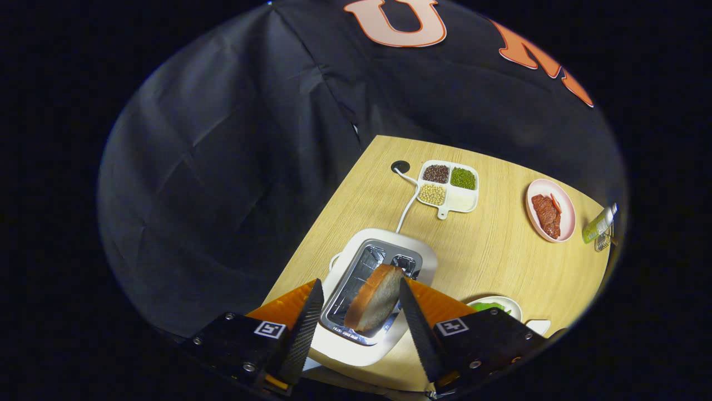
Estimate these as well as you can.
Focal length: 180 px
### I'm trying to figure out if the spot at pixel (473,254) or the spot at pixel (485,111) is closer to the camera. Which?
The spot at pixel (473,254), it seems.

### I'm trying to figure out if the spot at pixel (228,182) or the spot at pixel (330,220) is closer to the camera. Which?
The spot at pixel (330,220), it seems.

### I'm trying to figure out if the spot at pixel (325,250) or the spot at pixel (374,318) is closer to the camera. Which?
The spot at pixel (374,318), it seems.

### What depth would a depth sensor at the camera report for the spot at pixel (486,279)?
Roughly 0.285 m.

### What distance is there between the spot at pixel (485,111) and the spot at pixel (330,220)?
I'd say 0.639 m.

### Estimate, in the real 3D scene, the distance from the spot at pixel (325,250) to the spot at pixel (473,254).
Just about 0.341 m.

### What is the Euclidean distance between the spot at pixel (486,279) and the spot at pixel (374,318)?
Straight line: 0.282 m.

